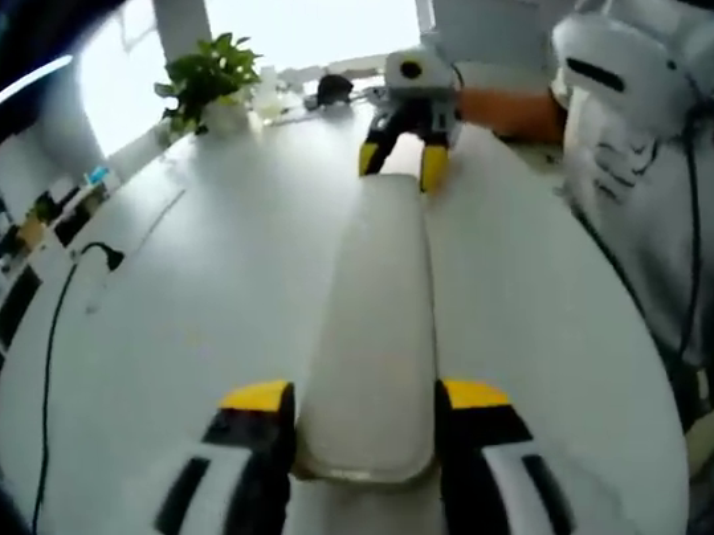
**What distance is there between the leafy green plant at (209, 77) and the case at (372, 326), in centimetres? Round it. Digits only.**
92

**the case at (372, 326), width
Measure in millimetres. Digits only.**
57

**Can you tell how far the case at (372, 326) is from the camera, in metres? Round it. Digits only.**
0.14

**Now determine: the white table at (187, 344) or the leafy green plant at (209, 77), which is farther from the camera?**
leafy green plant

